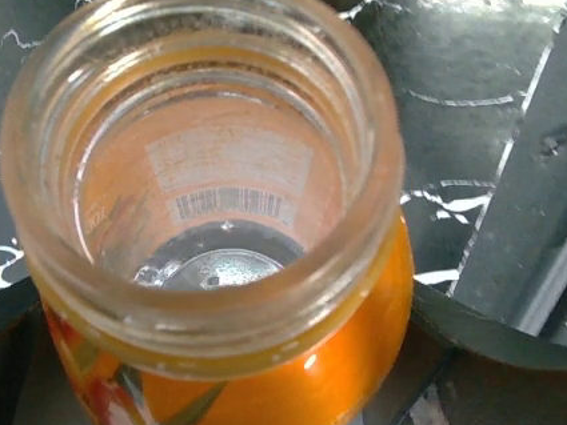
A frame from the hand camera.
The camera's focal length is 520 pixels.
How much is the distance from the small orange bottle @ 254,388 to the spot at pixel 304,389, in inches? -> The distance is about 0.3 in.
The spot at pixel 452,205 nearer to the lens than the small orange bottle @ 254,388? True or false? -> False
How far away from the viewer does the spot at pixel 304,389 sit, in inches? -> I'd estimate 3.2 in.
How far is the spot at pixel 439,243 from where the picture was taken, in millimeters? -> The camera is 179 mm from the spot at pixel 439,243.
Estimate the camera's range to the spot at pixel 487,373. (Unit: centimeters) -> Depth: 7.3 cm.
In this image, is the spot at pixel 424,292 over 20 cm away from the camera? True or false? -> False
